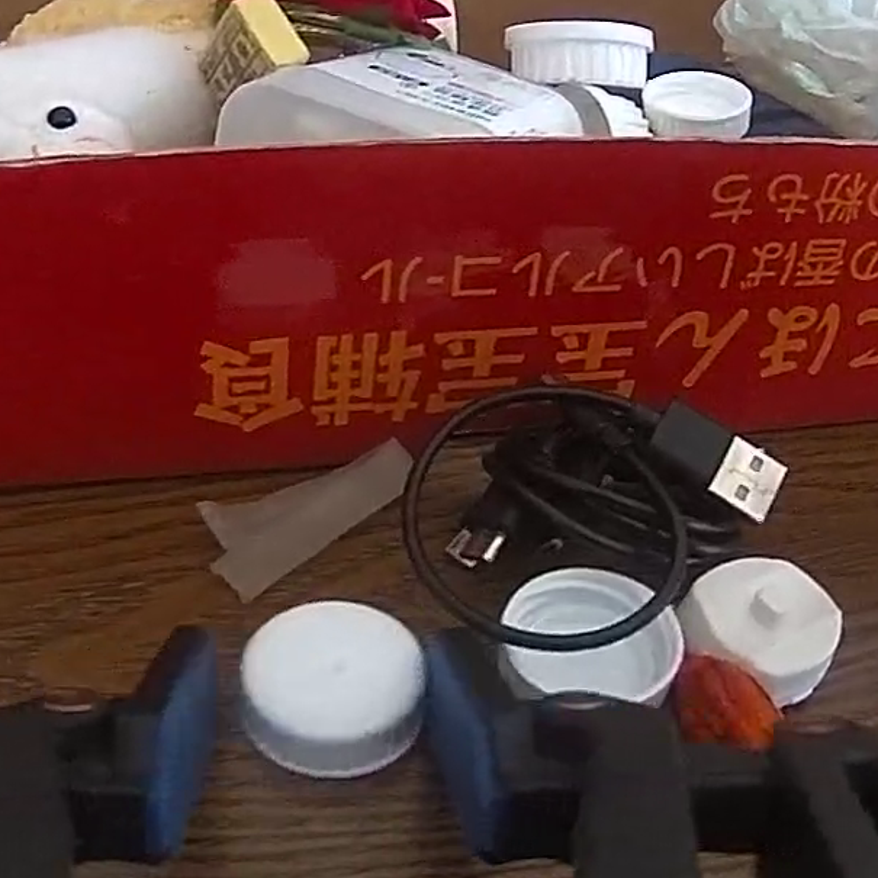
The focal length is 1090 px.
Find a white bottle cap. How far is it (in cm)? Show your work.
Location: (334, 706)
Edge pixels: (332, 601), (332, 780)
Size in the image = 780 - 601 = 179 px
True size ≈ 2.6 cm
Depth = focal length · true size / size in the image = 1090 · 2.6 / 179 = 15.8 cm
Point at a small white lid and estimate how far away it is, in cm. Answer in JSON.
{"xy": [762, 621], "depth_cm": 16.9}
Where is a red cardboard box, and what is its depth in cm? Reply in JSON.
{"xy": [479, 321], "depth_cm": 19.6}
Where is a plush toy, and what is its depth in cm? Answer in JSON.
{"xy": [44, 103], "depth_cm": 23.9}
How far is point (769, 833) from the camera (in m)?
0.088
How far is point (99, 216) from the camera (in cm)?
17.4
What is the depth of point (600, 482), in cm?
18.8
